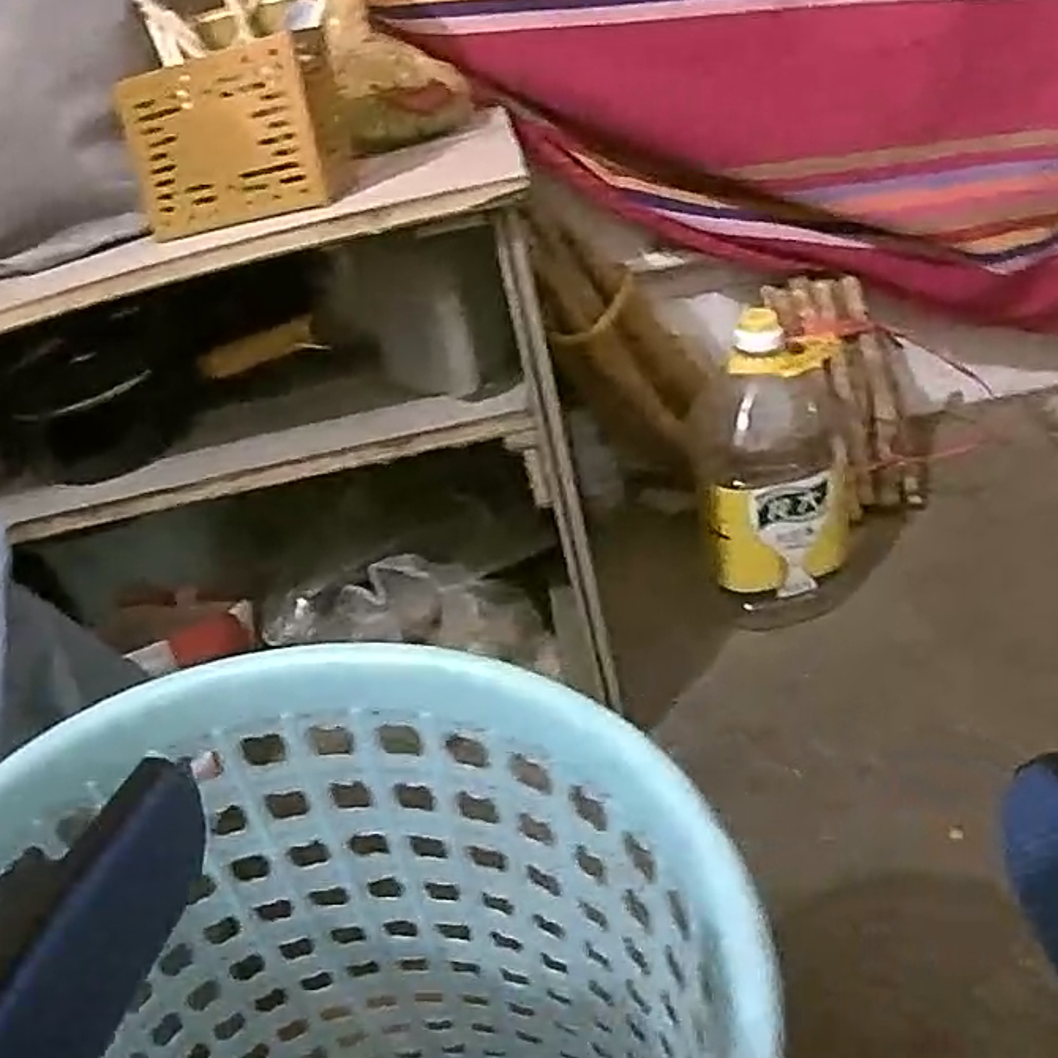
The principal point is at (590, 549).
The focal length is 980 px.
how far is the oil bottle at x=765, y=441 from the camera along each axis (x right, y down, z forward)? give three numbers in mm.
(175, -56, 973)
